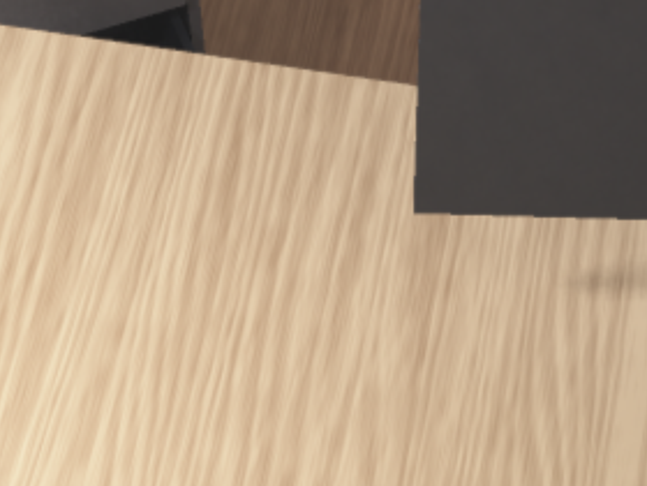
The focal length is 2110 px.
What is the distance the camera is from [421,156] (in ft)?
3.221

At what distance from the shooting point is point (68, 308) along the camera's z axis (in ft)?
3.610

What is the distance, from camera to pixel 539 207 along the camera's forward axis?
3.320 feet

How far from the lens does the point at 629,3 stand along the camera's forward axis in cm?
88.5

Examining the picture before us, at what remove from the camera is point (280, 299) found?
3.614 ft

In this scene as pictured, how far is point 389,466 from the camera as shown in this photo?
1046 millimetres

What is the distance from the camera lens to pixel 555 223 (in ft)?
3.692

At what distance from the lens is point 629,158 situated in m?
0.976

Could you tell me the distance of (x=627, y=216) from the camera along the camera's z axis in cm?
101.5
